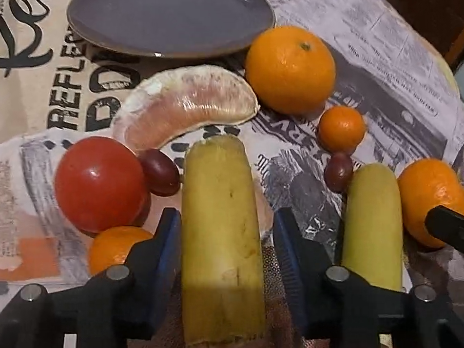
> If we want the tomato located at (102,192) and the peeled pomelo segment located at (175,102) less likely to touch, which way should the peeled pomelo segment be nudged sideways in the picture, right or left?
right
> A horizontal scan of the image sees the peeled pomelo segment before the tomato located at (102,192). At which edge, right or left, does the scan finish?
left
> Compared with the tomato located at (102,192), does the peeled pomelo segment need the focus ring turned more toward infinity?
yes
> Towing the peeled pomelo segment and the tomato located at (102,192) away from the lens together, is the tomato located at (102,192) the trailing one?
yes
